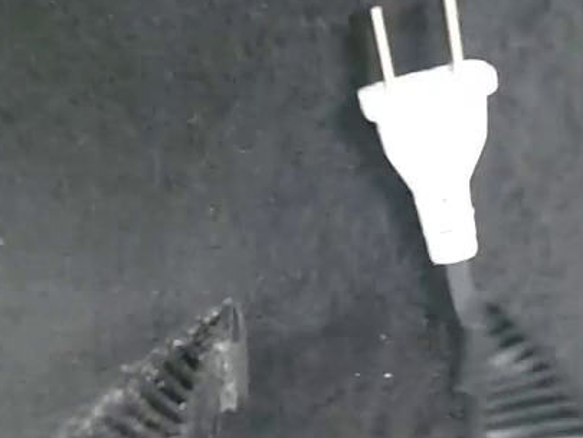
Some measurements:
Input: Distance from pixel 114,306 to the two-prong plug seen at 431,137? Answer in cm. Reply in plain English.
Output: Around 7.4 cm.
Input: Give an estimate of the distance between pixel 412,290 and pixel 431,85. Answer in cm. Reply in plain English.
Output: ~4.8 cm
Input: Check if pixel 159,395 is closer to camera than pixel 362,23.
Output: Yes.
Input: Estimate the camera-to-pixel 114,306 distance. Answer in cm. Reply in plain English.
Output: Roughly 13.8 cm.
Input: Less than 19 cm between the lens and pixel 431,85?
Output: Yes.
